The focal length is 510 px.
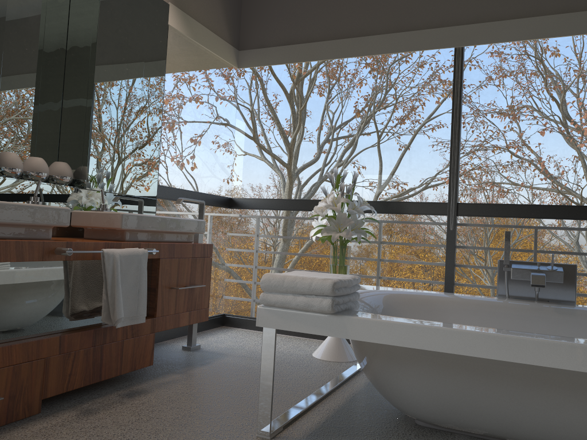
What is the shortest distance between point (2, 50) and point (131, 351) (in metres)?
1.56

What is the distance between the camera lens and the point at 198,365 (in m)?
2.96

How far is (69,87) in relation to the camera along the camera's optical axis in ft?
9.63

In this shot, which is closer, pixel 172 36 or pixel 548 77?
pixel 172 36

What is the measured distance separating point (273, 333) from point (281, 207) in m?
2.21

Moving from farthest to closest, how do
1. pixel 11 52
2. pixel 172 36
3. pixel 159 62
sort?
1. pixel 172 36
2. pixel 159 62
3. pixel 11 52

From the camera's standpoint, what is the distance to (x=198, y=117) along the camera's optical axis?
623 centimetres

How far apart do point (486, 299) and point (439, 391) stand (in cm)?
96

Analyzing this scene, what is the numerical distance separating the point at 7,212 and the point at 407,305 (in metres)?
2.01

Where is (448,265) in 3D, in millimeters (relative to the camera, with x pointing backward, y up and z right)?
(-3535, -352, 1078)

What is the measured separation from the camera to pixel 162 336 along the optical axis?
354 centimetres

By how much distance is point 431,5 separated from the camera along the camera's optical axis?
12.1ft

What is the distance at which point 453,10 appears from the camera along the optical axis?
3.62 m

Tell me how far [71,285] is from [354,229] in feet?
5.83

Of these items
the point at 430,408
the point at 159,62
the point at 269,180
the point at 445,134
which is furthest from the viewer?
the point at 269,180

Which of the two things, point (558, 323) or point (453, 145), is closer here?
point (558, 323)

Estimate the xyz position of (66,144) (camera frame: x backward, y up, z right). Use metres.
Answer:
(-2.91, 0.40, -1.30)

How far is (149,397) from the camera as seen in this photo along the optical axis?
7.72ft

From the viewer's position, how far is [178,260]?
9.48ft

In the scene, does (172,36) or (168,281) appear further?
(172,36)

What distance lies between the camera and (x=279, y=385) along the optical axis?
266 cm

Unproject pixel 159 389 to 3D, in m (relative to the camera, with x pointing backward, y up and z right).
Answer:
(-2.48, -0.85, -0.66)

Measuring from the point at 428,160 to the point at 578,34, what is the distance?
237cm
